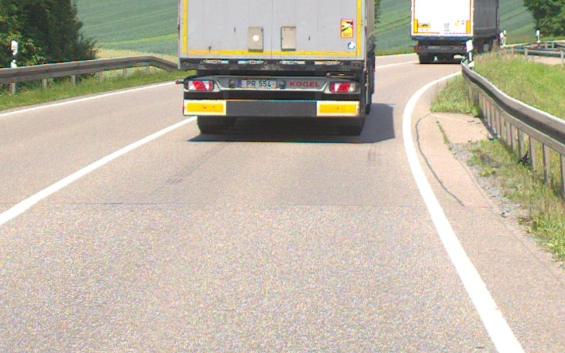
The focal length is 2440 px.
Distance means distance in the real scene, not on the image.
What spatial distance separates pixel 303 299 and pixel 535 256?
11.0 ft

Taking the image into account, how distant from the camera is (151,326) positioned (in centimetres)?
1267

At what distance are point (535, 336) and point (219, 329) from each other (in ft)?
5.28

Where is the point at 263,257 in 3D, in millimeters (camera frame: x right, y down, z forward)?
(-128, 546, 16605)

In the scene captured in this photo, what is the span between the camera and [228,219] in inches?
781

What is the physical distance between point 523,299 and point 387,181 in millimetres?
10598

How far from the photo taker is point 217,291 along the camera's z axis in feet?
47.5

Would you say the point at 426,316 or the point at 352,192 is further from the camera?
the point at 352,192

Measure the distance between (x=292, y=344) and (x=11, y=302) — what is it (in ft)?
8.01

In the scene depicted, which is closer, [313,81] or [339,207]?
[339,207]

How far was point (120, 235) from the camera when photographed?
18310 mm

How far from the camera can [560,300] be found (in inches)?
554

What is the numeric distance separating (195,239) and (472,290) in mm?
3831

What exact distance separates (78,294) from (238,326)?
1.86m

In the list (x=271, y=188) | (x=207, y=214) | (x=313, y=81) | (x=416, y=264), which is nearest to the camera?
(x=416, y=264)

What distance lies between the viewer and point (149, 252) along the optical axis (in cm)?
1704

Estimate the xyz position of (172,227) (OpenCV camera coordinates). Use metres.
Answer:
(-0.86, 0.39, 19.12)

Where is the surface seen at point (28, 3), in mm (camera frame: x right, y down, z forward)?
(-6533, -4402, 62600)

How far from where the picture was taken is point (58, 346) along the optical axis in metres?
11.9

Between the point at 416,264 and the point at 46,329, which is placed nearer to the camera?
the point at 46,329

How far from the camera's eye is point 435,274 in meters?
15.5

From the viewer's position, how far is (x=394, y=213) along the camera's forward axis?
20718 millimetres

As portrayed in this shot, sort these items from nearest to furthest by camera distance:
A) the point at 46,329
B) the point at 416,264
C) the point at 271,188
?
1. the point at 46,329
2. the point at 416,264
3. the point at 271,188
